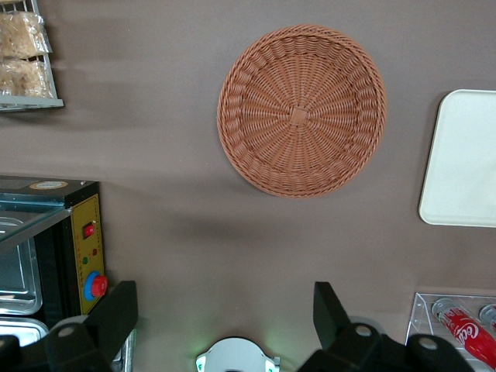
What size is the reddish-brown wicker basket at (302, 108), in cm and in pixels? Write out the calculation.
Physical span ≈ 29.2 cm
Opposite edges: (301, 25), (301, 197)
Span in the image = 197 - 25 = 172 px
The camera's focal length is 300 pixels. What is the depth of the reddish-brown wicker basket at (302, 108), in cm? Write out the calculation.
Distance = focal length · physical span / span in the image = 300 · 29.2 / 172 = 50.9 cm
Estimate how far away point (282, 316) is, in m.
0.684
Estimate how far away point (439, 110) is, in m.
0.563
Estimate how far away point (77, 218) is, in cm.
53.3
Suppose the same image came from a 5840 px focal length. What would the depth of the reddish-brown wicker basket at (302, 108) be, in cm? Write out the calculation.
Distance = focal length · physical span / span in the image = 5840 · 29.2 / 172 = 991.4 cm
